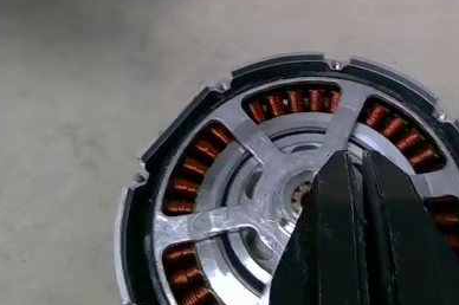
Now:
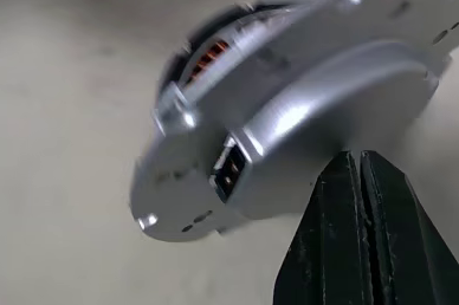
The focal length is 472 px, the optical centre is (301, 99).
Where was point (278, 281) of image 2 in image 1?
on the gripper
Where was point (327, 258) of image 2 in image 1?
on the gripper
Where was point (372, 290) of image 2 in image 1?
on the gripper
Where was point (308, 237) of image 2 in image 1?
on the gripper
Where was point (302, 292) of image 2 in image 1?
on the gripper
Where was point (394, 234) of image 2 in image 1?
on the gripper
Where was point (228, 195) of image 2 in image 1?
on the gripper
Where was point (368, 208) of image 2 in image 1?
on the gripper
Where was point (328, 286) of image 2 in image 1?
on the gripper
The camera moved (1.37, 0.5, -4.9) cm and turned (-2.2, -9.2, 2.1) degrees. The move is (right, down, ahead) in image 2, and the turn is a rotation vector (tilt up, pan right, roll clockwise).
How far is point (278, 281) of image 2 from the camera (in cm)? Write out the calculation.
In image 1: it moves with the camera, so can't triangulate
Depth by eye ≈ 6.5 cm
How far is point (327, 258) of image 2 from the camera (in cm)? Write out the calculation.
In image 1: it moves with the camera, so can't triangulate
Depth by eye ≈ 6.6 cm
